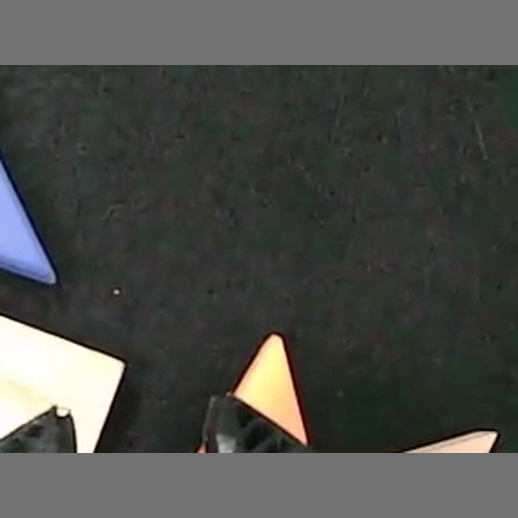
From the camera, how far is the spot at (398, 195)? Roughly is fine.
0.17 meters
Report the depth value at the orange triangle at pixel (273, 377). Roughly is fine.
0.15 meters
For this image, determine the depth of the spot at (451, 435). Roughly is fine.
0.16 meters
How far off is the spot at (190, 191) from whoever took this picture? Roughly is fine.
0.16 meters
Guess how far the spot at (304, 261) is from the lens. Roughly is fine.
0.16 meters
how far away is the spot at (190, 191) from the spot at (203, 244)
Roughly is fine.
0.01 meters
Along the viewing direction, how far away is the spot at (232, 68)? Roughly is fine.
0.17 meters
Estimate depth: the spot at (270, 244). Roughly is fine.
0.16 meters
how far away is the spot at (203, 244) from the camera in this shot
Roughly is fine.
0.16 meters
